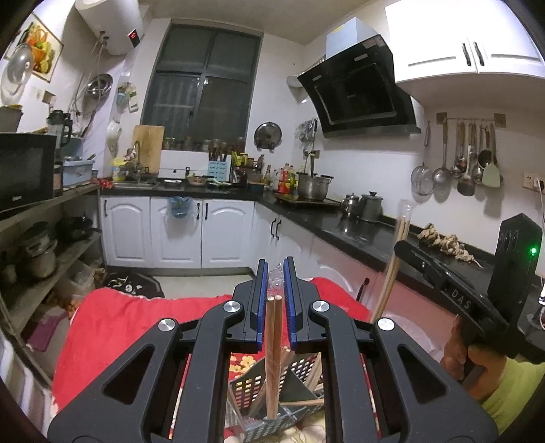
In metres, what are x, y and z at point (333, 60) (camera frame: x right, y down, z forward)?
(0.386, -0.990, 1.020)

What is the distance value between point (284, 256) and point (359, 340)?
1163 mm

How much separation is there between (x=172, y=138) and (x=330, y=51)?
1.654m

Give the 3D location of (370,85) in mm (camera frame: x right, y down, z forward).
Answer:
(576, -769, 955)

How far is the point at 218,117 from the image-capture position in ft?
6.571

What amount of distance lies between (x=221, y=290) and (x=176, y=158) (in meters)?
1.303

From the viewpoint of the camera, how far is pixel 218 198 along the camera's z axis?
1552 mm

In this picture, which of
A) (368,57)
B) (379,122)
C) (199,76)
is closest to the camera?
(368,57)

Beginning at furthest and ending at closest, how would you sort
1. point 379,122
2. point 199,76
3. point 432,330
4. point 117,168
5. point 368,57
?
point 199,76, point 117,168, point 379,122, point 368,57, point 432,330

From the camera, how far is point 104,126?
124.0cm

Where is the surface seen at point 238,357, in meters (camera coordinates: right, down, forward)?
(-0.069, 0.287, 0.358)

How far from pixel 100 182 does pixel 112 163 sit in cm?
50.9

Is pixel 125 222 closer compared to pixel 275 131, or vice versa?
pixel 125 222

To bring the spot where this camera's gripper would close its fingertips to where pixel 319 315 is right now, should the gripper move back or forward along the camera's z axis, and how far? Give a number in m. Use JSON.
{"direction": "back", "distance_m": 0.057}

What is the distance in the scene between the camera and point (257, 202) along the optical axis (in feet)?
5.322

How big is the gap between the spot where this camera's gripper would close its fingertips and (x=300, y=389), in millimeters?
236

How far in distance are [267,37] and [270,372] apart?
110.96 inches

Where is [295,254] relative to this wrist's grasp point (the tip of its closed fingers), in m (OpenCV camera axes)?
(0.121, 0.159, 0.960)

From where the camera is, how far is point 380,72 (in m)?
0.830

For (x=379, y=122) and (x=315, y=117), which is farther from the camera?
(x=315, y=117)

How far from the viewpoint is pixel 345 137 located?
1.502m

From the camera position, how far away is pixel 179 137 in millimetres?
1908

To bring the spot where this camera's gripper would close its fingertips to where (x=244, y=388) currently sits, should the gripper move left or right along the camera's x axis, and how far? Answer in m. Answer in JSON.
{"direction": "left", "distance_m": 0.039}

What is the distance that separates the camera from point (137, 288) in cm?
125.2

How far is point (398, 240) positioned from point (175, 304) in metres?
0.537

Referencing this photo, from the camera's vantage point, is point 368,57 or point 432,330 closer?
point 432,330

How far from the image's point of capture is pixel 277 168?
2.229 metres
